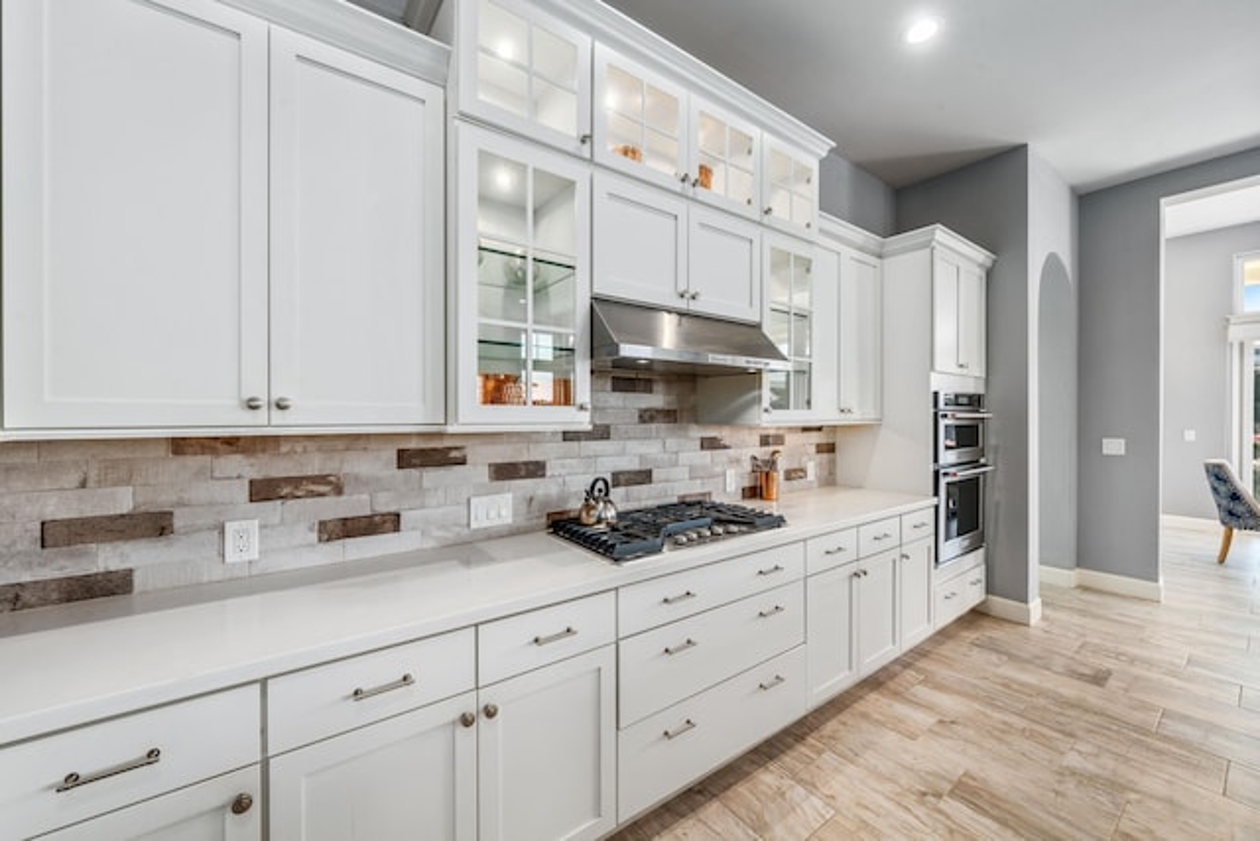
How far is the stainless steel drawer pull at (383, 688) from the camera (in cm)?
119.9
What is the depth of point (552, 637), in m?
1.479
